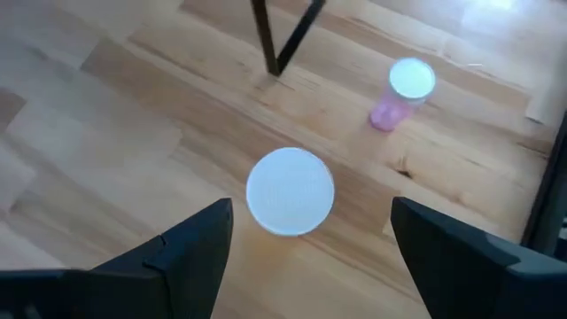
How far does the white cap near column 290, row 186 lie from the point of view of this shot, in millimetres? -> Its depth is about 142mm.
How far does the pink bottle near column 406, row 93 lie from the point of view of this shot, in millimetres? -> Its depth is about 165mm.
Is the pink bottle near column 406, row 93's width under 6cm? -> Yes.
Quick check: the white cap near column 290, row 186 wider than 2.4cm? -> Yes.
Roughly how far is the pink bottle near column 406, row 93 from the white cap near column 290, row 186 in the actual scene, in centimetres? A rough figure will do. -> The distance is about 9cm.
